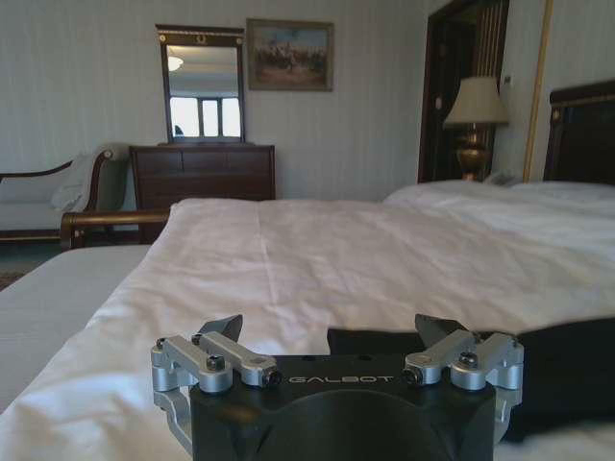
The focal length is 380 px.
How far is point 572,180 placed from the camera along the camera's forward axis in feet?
6.99

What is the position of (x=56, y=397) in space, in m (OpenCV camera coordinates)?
(-0.266, 0.169, 0.395)

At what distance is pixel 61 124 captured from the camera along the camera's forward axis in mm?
3255

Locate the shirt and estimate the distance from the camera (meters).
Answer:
(566, 365), 0.436 meters

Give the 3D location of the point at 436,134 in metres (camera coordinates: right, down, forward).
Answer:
(1.282, -1.019, 3.819)

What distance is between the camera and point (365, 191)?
12.977 feet

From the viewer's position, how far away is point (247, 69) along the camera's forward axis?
345.4 cm

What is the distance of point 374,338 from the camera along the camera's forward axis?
447 mm

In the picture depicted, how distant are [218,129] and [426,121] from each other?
6.701 feet

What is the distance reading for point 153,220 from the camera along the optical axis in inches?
68.42

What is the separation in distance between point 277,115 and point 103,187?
1658 millimetres

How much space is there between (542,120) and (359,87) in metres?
1.81

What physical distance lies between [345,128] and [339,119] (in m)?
0.10

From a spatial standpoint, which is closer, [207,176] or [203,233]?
[203,233]

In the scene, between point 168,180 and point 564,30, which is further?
point 168,180

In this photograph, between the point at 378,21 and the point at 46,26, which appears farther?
the point at 378,21

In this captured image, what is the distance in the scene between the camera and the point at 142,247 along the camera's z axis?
1.62 m

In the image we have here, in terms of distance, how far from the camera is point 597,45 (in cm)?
199.3
